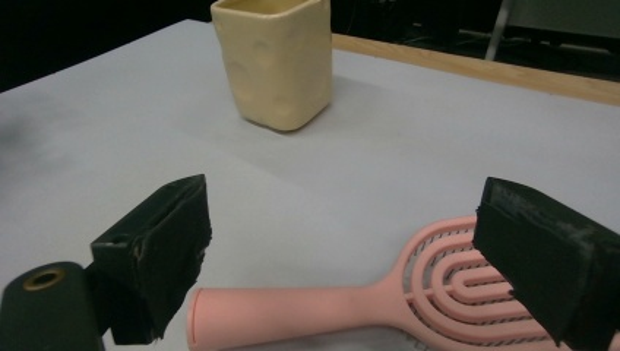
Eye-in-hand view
| true distance the brush seen at [379, 291] to the spot at [440, 16] | 1749 millimeters. |
| viewer distance to the brush seen at [379, 291] | 163 millimeters. |
| sensor-to-spot at [101, 212] distance | 255 millimeters. |
| camera depth of the spot at [176, 193] | 78 millimeters. |
| distance from the spot at [262, 69] to the spot at [160, 122] | 152 millimeters. |
| estimated 3D distance, the spot at [176, 193] to the spot at [35, 182] | 304 millimeters. |
